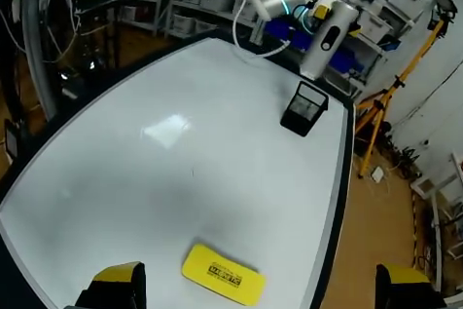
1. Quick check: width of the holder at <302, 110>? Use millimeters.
About 72 mm across.
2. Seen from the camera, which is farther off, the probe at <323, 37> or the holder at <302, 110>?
The holder lies farther out.
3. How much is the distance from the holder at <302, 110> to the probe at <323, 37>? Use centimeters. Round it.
approx 17 cm
